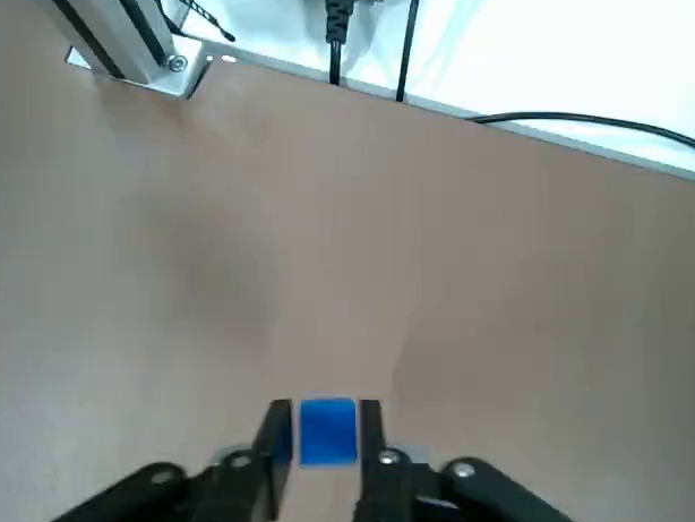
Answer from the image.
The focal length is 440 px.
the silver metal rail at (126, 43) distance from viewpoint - 9.3 inches.
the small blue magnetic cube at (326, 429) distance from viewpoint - 5.7 inches.
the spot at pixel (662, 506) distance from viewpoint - 8.8 inches.
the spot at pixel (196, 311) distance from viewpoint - 9.4 inches.
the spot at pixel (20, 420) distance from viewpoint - 8.8 inches.
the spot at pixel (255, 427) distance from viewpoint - 8.9 inches.
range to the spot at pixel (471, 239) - 9.9 inches.
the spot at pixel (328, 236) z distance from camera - 9.8 inches.
